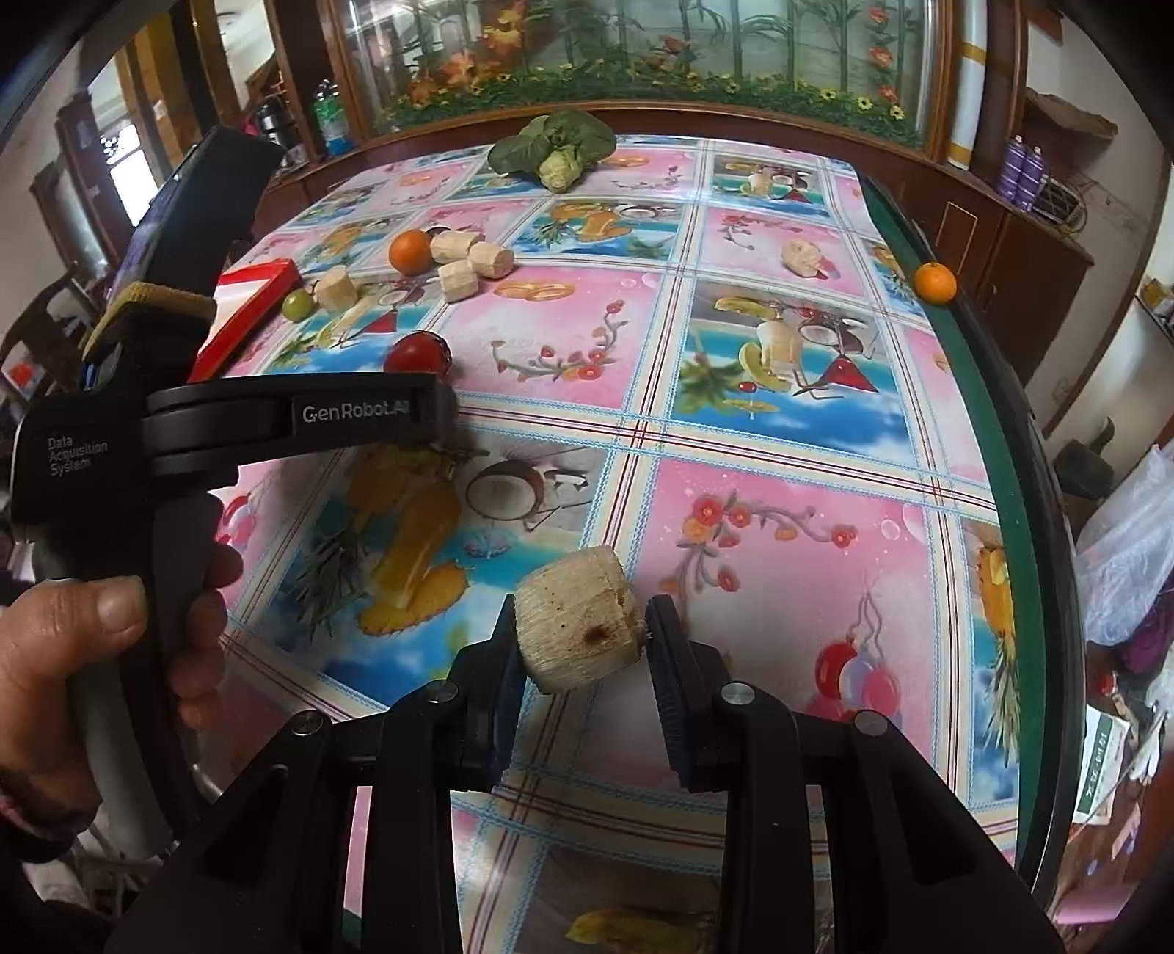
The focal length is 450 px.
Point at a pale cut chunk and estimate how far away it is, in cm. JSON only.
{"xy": [577, 621], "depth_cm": 9.6}
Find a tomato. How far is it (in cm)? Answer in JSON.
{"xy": [415, 353], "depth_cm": 19.9}
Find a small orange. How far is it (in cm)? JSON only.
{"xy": [934, 281], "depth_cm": 22.7}
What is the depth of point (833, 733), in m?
0.064
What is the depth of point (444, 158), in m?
0.493
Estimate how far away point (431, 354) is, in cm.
20.1
